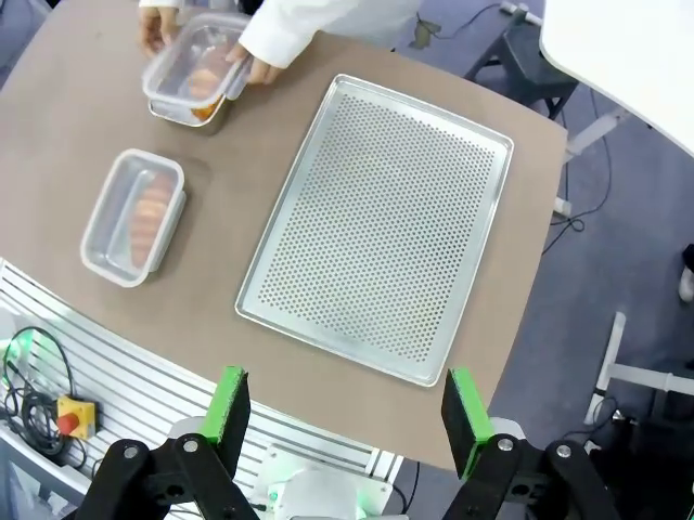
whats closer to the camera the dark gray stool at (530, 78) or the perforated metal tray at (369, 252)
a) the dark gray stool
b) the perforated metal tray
b
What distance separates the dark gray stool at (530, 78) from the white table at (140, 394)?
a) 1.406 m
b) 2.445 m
a
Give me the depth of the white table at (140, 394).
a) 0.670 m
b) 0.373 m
a
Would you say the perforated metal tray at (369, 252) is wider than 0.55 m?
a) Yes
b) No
b
